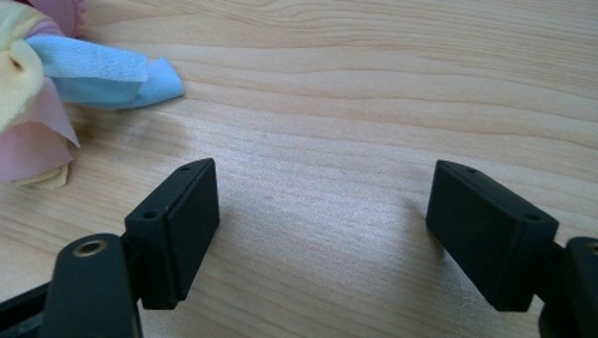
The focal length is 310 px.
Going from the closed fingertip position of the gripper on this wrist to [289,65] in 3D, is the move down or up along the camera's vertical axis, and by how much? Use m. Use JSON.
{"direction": "up", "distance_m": 0.053}

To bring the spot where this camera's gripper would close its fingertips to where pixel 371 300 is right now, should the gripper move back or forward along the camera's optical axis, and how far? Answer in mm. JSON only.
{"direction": "back", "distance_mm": 21}

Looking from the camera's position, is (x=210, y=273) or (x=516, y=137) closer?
(x=210, y=273)

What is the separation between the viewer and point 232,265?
9.7 centimetres

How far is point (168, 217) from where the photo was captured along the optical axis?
2.41 inches

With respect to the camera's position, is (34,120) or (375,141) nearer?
(34,120)

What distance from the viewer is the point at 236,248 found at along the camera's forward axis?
9.9 centimetres

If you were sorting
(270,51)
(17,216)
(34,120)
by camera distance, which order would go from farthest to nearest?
(270,51) → (17,216) → (34,120)

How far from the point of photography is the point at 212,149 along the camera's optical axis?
0.383 feet

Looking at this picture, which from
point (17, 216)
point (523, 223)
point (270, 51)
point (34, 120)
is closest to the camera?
point (523, 223)

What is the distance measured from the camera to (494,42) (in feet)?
0.478

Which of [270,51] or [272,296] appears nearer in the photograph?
[272,296]

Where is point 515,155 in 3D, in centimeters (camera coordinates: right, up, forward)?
(8.3, 0.5, 11.6)

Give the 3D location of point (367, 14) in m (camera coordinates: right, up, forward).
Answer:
(0.035, 0.078, 0.155)

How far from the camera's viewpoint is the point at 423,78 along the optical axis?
134 mm

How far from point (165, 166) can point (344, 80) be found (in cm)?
8.1

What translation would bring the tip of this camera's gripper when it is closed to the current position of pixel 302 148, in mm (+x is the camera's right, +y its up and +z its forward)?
(-7, 14, 4)

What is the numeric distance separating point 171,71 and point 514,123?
0.465 ft

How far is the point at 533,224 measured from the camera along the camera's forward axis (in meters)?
0.060

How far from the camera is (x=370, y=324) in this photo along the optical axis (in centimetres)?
8.9

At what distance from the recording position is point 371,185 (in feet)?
0.360

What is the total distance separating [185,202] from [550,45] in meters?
0.177

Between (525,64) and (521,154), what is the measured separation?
5.2cm

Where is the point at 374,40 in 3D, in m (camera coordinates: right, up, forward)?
(0.036, 0.061, 0.146)

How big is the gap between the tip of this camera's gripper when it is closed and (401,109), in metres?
0.048

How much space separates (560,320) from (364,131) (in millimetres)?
80

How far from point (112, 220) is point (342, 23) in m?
0.133
